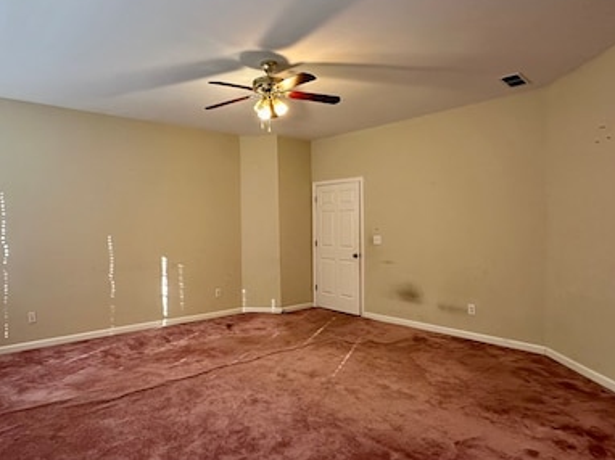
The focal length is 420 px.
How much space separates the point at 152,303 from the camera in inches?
201

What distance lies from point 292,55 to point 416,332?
11.7 feet

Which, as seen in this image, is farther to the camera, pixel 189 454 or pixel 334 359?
pixel 334 359

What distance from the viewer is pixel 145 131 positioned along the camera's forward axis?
504 centimetres

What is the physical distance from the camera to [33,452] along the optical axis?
90.0 inches

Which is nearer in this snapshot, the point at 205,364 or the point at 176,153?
the point at 205,364

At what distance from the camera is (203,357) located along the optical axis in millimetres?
4070

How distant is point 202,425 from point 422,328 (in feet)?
11.2

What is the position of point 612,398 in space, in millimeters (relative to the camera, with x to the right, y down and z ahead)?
(2230, 1255, 3442)

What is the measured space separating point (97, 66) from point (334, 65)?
1932 mm

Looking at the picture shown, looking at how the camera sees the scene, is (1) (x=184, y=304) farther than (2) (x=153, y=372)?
Yes

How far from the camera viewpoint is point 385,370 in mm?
3903

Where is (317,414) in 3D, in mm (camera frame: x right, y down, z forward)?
(50, 1284, 2961)

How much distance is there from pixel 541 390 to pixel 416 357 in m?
1.06

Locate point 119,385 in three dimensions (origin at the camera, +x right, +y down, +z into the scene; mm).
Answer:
(-1555, 1277, 3294)

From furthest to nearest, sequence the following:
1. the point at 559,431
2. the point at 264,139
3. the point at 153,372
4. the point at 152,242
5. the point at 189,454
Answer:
the point at 264,139 → the point at 152,242 → the point at 153,372 → the point at 559,431 → the point at 189,454

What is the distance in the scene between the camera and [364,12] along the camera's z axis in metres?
2.67

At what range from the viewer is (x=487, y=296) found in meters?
4.89

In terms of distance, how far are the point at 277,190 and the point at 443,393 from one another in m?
3.53

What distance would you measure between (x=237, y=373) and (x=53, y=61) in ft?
9.84

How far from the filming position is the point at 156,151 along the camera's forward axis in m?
5.15

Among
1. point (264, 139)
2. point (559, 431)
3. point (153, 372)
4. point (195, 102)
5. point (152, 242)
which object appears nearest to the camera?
point (559, 431)

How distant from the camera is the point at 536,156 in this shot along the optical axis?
4515 millimetres
